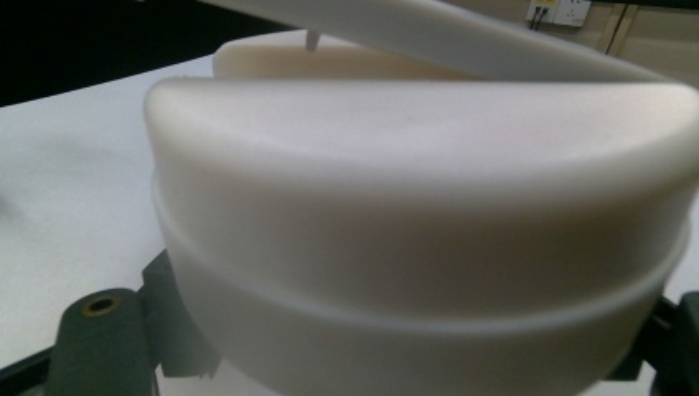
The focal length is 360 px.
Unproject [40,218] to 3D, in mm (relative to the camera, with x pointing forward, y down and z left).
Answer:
(239, 14, 207)

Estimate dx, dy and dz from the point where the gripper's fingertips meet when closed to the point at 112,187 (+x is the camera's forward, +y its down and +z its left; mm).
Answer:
(157, -14, 187)

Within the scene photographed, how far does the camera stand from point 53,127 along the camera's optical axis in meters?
0.347

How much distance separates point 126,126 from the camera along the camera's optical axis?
1.159 feet

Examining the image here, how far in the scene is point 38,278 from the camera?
19.8 cm

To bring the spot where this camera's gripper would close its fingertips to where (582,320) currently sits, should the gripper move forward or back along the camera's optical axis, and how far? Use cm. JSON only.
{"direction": "back", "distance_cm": 6.1}

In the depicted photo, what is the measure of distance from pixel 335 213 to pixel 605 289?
0.043 m

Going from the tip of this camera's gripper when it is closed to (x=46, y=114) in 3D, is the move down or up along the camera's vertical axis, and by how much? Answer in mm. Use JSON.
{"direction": "up", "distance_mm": 93}

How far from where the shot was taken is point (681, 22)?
1.003 m

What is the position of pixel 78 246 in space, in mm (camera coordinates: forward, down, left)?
(218, 30, 166)

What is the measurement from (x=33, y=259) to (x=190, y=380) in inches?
5.33

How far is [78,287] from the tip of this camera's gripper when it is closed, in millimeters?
180

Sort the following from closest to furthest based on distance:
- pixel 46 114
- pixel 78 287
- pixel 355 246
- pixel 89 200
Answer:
1. pixel 355 246
2. pixel 78 287
3. pixel 89 200
4. pixel 46 114

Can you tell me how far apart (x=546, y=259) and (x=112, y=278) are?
22.2cm

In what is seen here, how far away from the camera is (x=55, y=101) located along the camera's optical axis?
0.404 m

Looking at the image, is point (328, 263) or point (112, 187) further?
point (112, 187)

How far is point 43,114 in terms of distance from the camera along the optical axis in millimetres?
373

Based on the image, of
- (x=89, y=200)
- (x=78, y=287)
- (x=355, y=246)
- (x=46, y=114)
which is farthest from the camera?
(x=46, y=114)

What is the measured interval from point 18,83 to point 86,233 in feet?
2.342

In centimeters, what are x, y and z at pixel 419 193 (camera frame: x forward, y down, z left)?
(4.4, 0.0, -0.9)

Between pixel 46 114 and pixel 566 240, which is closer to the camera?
pixel 566 240

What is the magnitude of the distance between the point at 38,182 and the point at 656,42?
4.774 feet

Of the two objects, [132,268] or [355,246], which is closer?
[355,246]

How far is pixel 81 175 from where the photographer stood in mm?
281

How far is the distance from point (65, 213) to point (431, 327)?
0.284m

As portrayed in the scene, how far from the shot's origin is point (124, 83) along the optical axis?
0.452 meters

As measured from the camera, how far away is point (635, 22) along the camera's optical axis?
1.053 metres
